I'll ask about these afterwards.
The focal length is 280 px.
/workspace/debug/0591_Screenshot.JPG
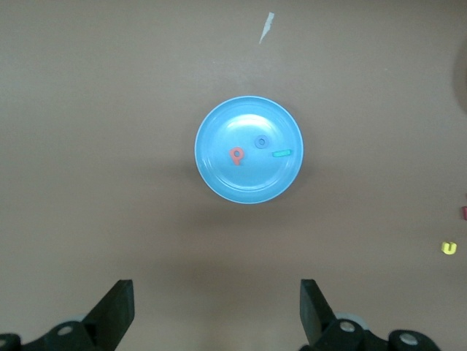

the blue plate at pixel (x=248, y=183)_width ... 19.8 cm
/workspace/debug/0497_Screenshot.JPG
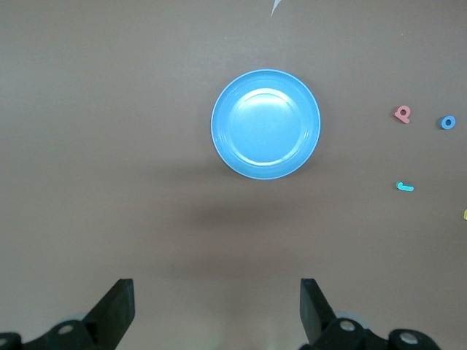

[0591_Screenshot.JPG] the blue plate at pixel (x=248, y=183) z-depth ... 54.4 cm
